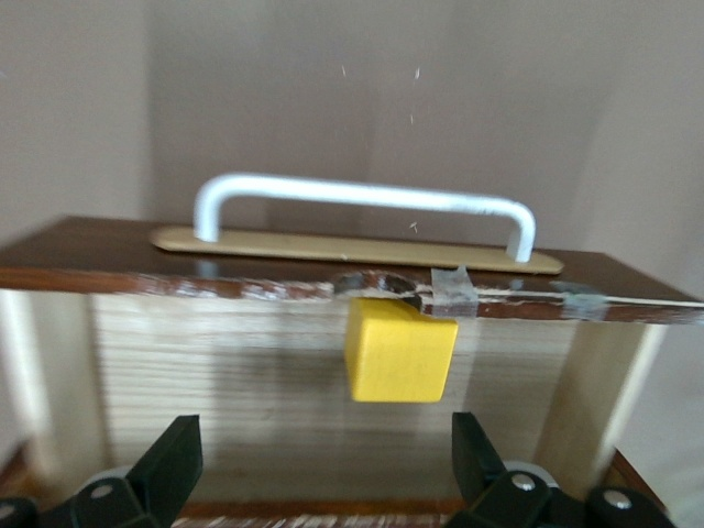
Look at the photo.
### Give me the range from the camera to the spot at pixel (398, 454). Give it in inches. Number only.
11.9

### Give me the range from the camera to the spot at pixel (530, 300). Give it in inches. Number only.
7.4

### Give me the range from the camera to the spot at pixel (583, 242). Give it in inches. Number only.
15.4

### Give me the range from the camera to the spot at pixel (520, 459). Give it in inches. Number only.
12.5

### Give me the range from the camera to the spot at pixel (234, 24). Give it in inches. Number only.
11.6

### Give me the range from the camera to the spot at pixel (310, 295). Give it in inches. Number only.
6.9

